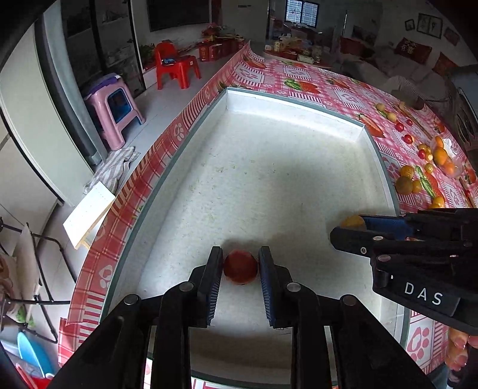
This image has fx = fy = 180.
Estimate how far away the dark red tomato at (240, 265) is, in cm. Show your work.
Actual span: about 2.2 cm
Edge pixels: (237, 284), (243, 250)
Span in pixels = sqrt((243 - 237)^2 + (284 - 250)^2) = 35 px
Distance = focal length * actual span / span in pixels = 180 * 2.2 / 35 = 11.3 cm
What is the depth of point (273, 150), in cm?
19.7
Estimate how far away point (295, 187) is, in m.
0.170
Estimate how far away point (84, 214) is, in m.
0.553
